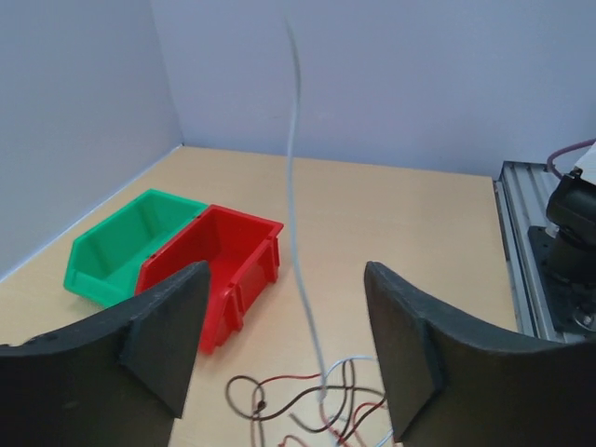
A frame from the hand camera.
In this picture, how far from the camera is the point at (177, 414)?
A) 17 cm
B) 11 cm
B
In this picture, how far from the camera is the point at (164, 128)?
A) 84 cm
B) 254 cm
C) 146 cm
D) 48 cm
A
In this picture, how far from the camera is the point at (113, 362)?
A) 8 cm
B) 12 cm
A
In this picture, how far from the camera is the point at (324, 72)?
A) 72 cm
B) 44 cm
A
